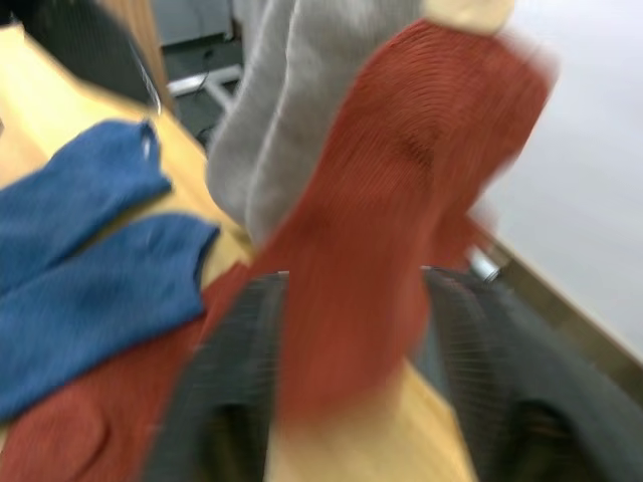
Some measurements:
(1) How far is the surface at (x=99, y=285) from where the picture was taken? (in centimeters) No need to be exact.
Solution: about 24 cm
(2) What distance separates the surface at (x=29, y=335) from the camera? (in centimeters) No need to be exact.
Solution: about 21 cm
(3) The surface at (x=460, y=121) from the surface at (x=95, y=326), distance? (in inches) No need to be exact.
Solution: about 8 in
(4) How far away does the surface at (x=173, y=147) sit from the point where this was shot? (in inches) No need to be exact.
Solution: about 13 in
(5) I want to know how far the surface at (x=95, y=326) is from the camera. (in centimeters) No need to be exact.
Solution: about 22 cm
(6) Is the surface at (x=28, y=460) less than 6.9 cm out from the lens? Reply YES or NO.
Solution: NO
